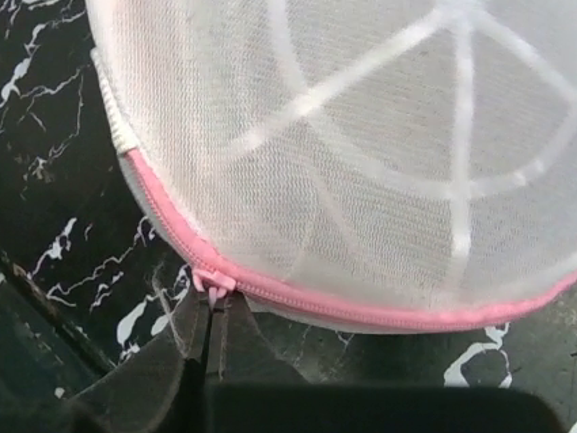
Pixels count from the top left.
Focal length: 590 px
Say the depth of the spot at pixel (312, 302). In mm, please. 142 mm
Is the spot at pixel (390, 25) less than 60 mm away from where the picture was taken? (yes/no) No
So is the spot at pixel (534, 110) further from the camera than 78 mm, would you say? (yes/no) Yes
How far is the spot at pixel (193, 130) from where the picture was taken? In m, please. 0.137 m
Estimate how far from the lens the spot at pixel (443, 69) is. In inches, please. 5.7 in
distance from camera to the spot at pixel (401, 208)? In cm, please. 14.5 cm
